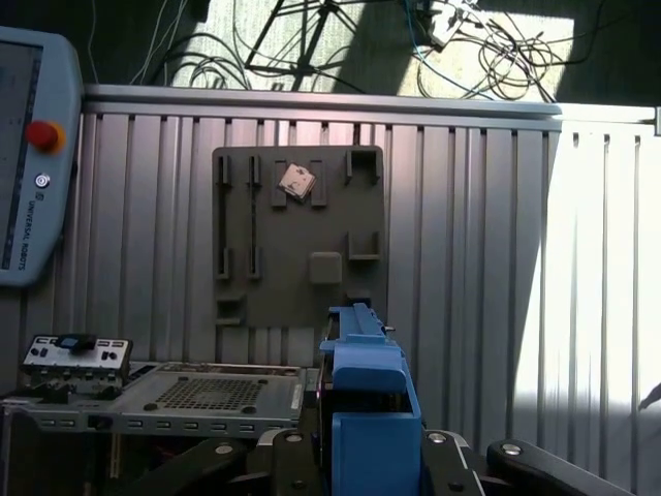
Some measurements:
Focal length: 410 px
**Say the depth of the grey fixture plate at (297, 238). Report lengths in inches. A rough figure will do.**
19

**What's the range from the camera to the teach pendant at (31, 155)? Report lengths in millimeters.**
461

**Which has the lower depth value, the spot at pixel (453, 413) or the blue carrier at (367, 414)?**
blue carrier at (367, 414)

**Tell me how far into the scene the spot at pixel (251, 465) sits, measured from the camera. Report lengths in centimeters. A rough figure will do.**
11

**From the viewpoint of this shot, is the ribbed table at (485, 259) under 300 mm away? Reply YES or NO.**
NO

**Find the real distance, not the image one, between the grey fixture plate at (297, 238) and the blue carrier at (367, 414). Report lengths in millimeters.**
392

